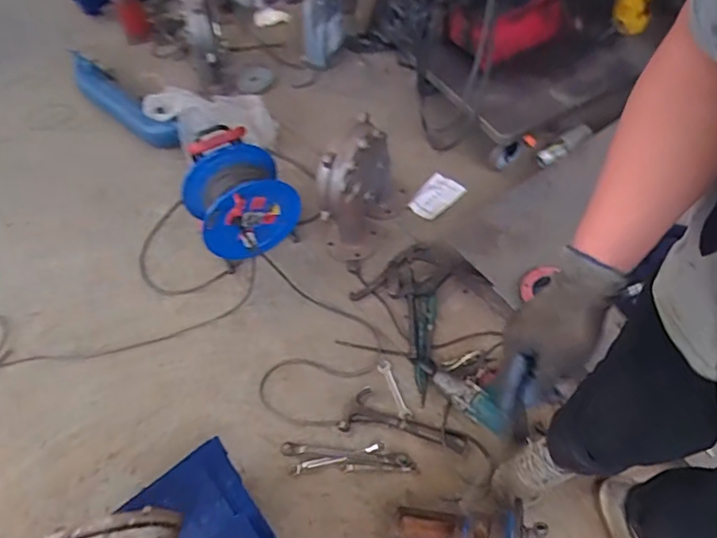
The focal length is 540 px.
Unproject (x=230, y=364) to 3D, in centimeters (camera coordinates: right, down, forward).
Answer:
(-35.8, 26.7, 151.6)

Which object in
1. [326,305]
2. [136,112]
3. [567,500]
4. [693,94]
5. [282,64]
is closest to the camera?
[693,94]

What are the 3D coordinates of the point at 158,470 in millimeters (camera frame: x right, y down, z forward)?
(-509, 511, 1378)

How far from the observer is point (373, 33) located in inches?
99.11

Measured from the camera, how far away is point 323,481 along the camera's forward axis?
132.0 centimetres

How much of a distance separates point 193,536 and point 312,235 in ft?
3.074

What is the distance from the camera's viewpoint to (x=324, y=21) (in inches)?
98.57

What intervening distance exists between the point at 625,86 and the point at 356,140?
1.017 metres

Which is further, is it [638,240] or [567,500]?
[567,500]

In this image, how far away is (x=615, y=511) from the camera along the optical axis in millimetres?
1142

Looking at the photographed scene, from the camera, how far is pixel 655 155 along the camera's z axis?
1.592ft

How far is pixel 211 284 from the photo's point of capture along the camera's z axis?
1661mm

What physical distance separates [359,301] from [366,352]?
16.3 centimetres

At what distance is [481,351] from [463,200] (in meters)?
0.579

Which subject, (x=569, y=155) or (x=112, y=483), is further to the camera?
(x=569, y=155)

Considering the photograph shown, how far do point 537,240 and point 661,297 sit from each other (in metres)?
1.061

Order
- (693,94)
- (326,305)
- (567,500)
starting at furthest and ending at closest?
(326,305)
(567,500)
(693,94)

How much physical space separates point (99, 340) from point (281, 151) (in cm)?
93.0

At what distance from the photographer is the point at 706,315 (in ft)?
1.811

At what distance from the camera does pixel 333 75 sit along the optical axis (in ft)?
7.760

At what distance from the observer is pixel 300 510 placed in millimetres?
1283

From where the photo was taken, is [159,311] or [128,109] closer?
[159,311]

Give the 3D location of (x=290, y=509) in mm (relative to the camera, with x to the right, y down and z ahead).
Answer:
(-161, 568, 1285)
